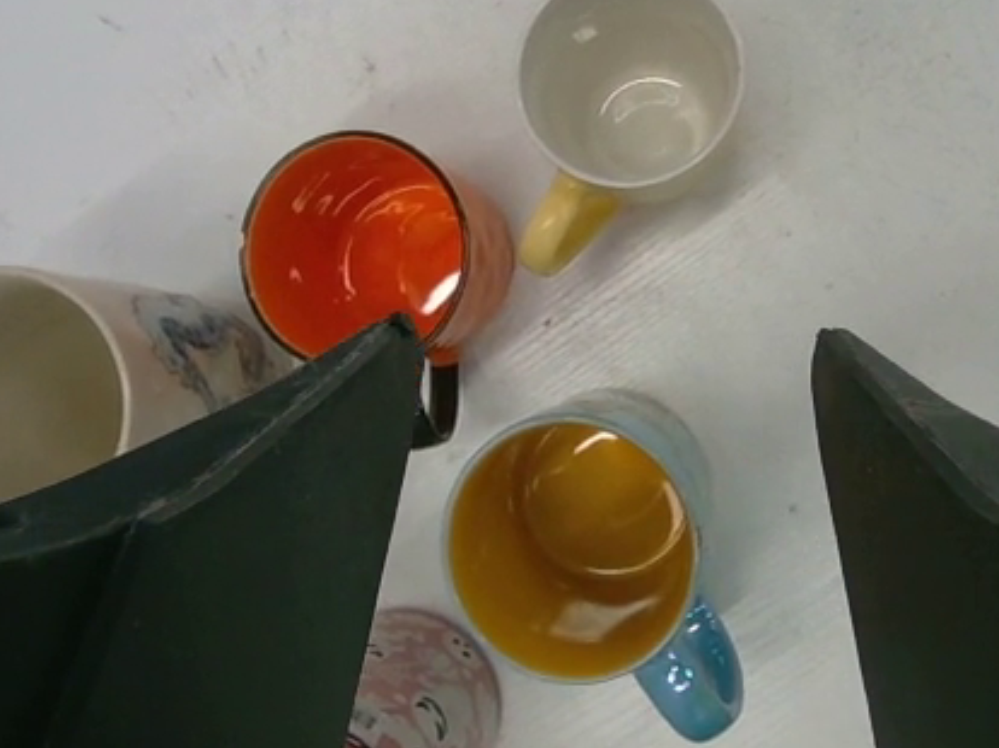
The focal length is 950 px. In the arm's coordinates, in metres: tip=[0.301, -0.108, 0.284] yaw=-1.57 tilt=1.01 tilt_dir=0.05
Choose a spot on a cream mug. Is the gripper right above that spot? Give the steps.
Cream mug: at (22, 377)
Spot straight below the gripper: (684, 351)
Gap right in the image ≈ -0.247 m
Gap up in the image ≈ -0.014 m
Image right, in the arm's axes = (cos(yaw), sin(yaw)) = (cos(-1.57), sin(-1.57)) = (0.001, -1.000)
Image up, in the arm's axes = (-sin(yaw), cos(yaw)) = (1.000, 0.001)
Move = gap right · image right + gap up · image up = -0.247 · (0.001, -1.000) + (-0.014) · (1.000, 0.001) = (-0.014, 0.247) m
Goal = tip + move = (0.301, -0.108) + (-0.014, 0.247) = (0.287, 0.139) m
Distance to move = √((-0.014)² + 0.247²) = 0.247 m
Lined up (within 0.02 m)? 0.247 ≥ 0.02, so no
